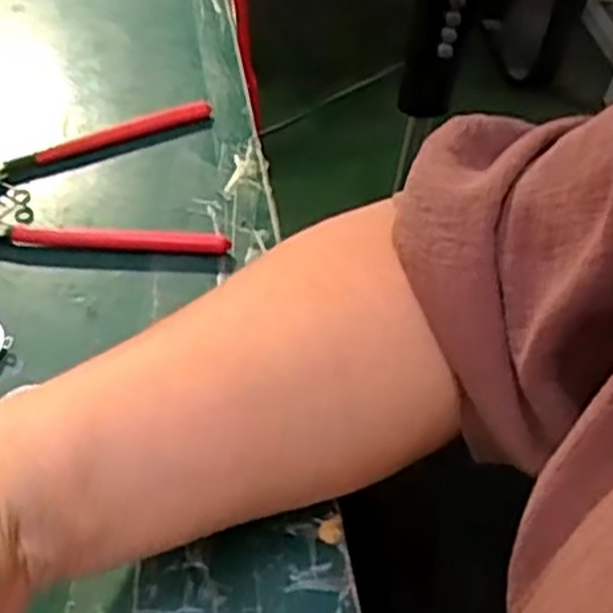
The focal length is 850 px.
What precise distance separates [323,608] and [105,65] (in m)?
0.335

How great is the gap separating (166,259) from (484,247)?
156 mm

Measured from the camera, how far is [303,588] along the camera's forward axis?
0.944ft

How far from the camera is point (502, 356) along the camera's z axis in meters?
0.286

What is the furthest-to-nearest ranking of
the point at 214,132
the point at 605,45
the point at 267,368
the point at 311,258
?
the point at 605,45 > the point at 214,132 > the point at 311,258 > the point at 267,368

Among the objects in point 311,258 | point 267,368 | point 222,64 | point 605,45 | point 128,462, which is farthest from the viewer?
point 605,45

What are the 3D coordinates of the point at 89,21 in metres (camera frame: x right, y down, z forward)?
(-0.133, -0.175, 0.509)

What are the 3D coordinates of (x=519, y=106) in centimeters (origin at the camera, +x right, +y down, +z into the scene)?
(44.6, -41.9, 177.0)

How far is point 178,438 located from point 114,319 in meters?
0.126

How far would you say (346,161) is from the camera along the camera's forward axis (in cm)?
159.2

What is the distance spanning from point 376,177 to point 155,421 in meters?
1.445

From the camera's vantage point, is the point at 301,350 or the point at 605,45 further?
the point at 605,45

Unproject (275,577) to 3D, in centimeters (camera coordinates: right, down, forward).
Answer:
(-1.1, 9.1, 28.9)

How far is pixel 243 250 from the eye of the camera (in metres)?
0.393

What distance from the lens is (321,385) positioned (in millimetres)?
271

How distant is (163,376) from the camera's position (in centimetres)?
24.8

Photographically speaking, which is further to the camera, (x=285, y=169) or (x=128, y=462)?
(x=285, y=169)

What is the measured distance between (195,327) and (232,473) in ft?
0.154

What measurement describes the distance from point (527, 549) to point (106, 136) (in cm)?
28.5

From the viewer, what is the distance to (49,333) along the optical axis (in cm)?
34.7

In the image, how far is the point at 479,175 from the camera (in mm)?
308

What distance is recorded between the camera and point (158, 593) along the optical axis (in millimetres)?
280

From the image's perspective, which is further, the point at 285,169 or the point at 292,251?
the point at 285,169
